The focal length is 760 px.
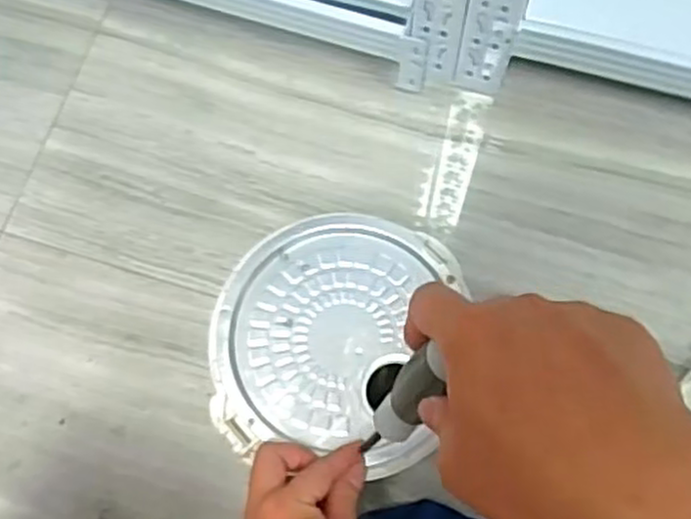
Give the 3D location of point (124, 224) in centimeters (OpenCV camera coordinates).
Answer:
(-23.5, -3.7, 80.5)

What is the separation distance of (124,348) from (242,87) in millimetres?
321

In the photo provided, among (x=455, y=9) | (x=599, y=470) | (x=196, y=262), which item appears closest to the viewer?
(x=599, y=470)

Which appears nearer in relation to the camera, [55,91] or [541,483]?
[541,483]

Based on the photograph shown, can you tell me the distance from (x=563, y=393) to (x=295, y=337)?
34.3cm

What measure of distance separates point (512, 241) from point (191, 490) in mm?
405

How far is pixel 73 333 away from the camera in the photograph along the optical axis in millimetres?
767

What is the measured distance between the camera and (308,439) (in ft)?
1.802

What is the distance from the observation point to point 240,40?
871 mm

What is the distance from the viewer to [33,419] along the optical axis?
74.7 centimetres

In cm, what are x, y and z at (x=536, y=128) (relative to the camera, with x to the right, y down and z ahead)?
(21.3, -14.6, 84.1)

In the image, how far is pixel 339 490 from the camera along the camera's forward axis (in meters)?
0.511

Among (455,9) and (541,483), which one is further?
(455,9)

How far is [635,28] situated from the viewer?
5.067ft

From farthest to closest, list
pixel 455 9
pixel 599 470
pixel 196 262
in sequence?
1. pixel 196 262
2. pixel 455 9
3. pixel 599 470

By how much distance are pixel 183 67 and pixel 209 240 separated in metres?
0.213

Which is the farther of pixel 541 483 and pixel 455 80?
pixel 455 80

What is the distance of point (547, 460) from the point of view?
0.248 metres

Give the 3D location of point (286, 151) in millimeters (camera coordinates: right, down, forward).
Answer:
(-65, -119, 838)

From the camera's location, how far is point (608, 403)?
0.814ft

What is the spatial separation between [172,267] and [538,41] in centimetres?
46.8

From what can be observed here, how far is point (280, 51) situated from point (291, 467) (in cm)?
52.2

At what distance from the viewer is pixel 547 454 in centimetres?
24.9
